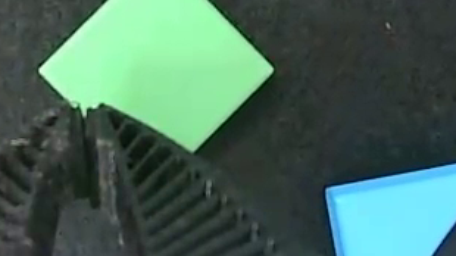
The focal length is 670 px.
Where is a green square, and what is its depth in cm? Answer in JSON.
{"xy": [159, 52], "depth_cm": 13.8}
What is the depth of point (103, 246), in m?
0.149
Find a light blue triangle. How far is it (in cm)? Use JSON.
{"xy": [403, 228], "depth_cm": 14.2}
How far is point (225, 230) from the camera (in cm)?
9.6
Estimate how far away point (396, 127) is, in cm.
14.9
